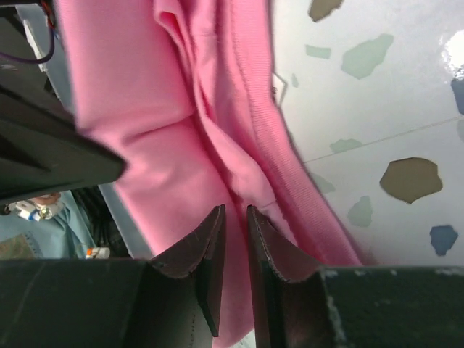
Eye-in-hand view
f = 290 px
Is the arm lined up on the pink cloth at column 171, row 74, give or take 2 inches? True or false?
false
What distance separates the pink cloth from the camera? Roughly is fine. Don't use digits.
five inches
